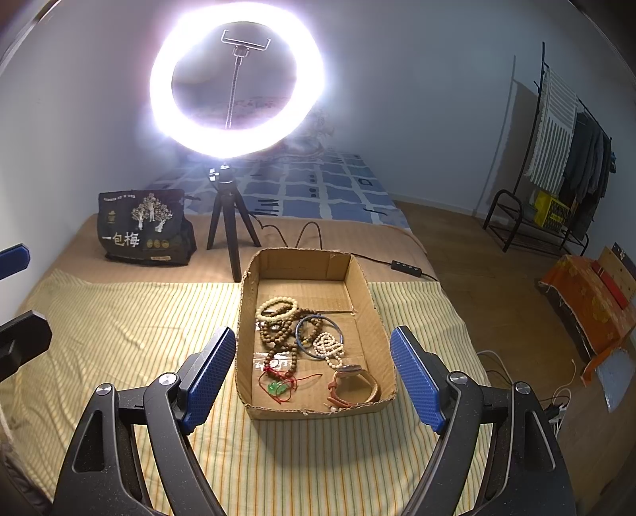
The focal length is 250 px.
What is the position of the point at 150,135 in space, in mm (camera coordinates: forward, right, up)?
(757, -686, 545)

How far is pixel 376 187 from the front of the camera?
3.200 feet

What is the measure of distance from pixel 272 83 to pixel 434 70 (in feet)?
3.568

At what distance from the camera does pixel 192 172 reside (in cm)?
93.5

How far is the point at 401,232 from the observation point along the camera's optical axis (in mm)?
641

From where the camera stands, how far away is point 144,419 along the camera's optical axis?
5.5 cm

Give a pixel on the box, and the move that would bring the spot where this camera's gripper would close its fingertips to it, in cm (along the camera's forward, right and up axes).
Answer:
(382, 341), offset (16.0, 8.7, -6.1)

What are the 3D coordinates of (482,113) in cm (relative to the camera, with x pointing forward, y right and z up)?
(123.2, 126.4, 112.6)

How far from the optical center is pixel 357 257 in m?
0.518

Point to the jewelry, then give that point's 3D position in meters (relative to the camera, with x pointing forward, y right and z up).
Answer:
(305,346), at (0.327, -0.010, -0.114)

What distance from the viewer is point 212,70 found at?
979 millimetres

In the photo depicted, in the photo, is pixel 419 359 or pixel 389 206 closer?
pixel 419 359

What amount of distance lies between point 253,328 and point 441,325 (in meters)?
0.310

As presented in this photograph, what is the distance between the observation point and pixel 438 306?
41.2 centimetres

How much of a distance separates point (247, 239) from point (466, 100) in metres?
1.808

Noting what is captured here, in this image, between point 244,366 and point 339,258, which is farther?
point 339,258

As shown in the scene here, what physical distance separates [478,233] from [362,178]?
3.644ft

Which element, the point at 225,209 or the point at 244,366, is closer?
the point at 244,366

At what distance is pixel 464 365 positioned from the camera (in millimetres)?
315
